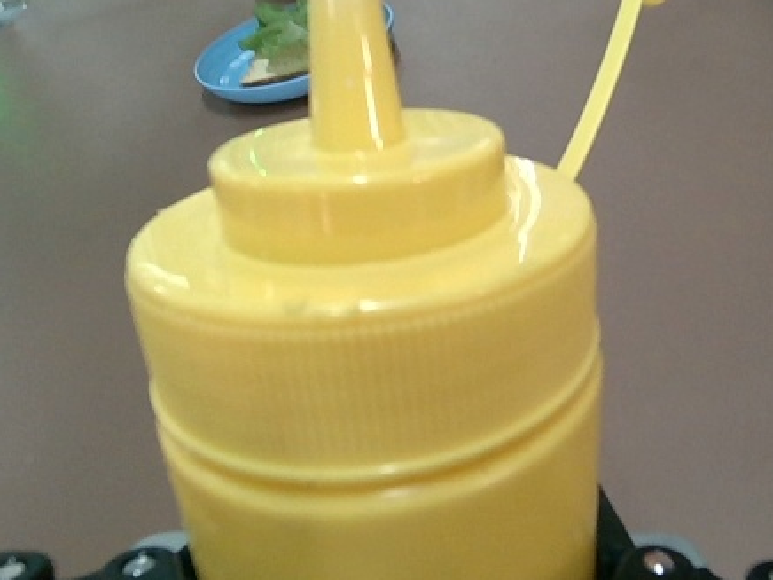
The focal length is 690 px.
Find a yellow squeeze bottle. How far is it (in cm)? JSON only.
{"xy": [367, 323], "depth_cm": 6.7}
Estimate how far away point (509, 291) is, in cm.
7.1
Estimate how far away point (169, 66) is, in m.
0.742
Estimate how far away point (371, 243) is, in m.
0.071
